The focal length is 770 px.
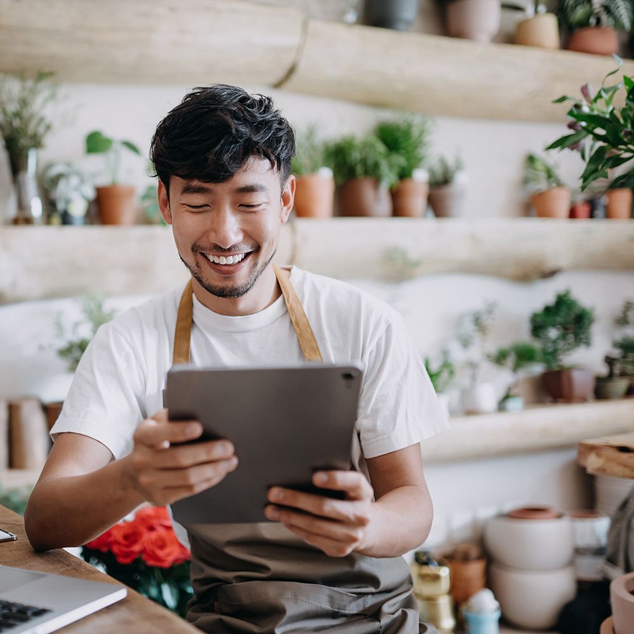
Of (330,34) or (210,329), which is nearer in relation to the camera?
(210,329)

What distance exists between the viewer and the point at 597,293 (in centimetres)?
407

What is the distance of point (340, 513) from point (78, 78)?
89.4 inches

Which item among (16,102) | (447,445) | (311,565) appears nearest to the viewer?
(311,565)

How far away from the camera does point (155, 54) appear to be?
2721 millimetres

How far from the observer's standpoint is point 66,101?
9.43ft

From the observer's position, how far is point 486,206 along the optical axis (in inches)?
150

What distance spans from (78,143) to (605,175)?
2018 mm

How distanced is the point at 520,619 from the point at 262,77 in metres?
2.61

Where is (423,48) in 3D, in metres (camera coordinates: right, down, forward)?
(0.45, -1.13, 3.23)

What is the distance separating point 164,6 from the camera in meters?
2.66

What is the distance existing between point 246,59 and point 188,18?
0.27m

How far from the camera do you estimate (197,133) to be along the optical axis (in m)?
1.44

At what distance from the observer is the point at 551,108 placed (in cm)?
369

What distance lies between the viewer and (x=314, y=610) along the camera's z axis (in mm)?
1364

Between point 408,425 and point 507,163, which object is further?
point 507,163

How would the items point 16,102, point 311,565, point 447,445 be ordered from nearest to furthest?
point 311,565 < point 16,102 < point 447,445

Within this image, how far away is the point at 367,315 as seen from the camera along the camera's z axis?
61.4 inches

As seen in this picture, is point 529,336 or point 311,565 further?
point 529,336

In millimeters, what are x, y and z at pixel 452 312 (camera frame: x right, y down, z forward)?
(659, -23, 3711)

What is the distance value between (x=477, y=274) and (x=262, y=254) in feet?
7.77

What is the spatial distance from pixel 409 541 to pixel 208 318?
59 centimetres

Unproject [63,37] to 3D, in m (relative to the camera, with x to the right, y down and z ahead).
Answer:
(-0.85, -0.94, 2.56)
